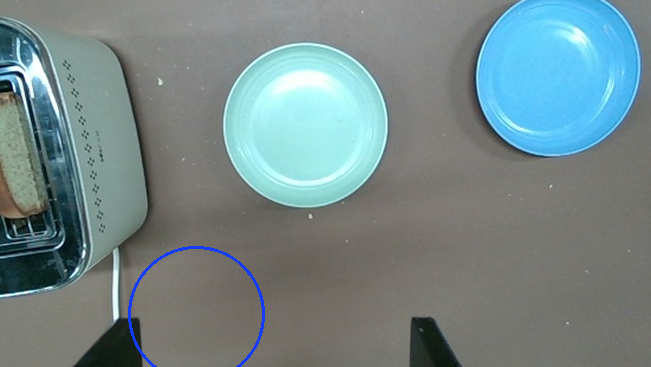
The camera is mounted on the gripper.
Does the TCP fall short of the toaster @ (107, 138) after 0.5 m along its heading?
No
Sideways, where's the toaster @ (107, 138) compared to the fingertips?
Left: 0.199 m
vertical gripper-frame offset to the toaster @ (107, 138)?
Up: 0.052 m
